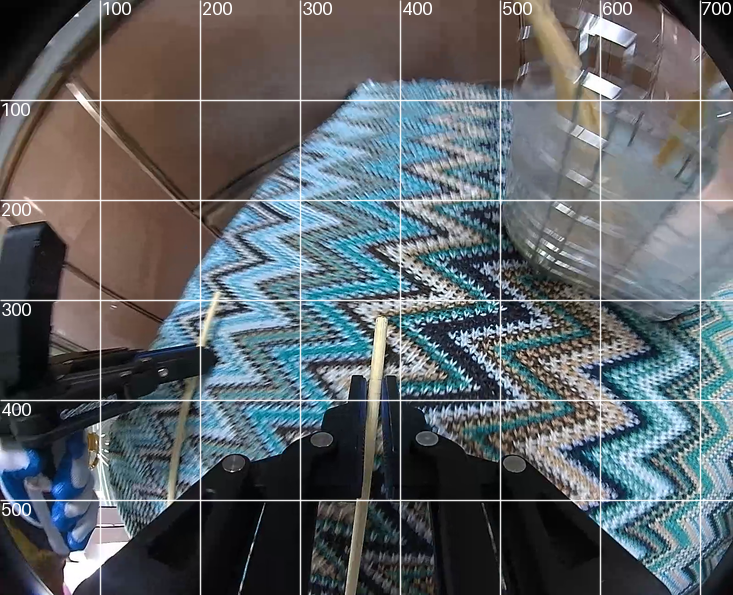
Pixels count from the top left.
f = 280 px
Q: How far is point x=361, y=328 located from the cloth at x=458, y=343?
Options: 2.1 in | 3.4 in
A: 2.1 in
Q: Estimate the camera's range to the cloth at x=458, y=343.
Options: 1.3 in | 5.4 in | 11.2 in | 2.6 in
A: 5.4 in
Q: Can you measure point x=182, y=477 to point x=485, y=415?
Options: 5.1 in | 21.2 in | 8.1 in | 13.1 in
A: 8.1 in
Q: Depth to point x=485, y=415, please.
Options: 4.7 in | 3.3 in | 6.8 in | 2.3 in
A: 4.7 in
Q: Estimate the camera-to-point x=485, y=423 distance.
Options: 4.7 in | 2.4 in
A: 4.7 in
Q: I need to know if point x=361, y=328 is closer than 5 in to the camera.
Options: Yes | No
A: No
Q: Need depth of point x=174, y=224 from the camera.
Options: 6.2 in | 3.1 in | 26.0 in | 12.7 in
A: 12.7 in
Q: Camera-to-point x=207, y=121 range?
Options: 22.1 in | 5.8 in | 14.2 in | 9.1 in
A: 9.1 in
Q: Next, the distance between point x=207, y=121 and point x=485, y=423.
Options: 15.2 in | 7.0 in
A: 15.2 in
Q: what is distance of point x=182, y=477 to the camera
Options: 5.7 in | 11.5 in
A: 5.7 in
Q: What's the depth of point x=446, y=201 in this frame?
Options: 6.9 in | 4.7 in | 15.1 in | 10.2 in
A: 6.9 in
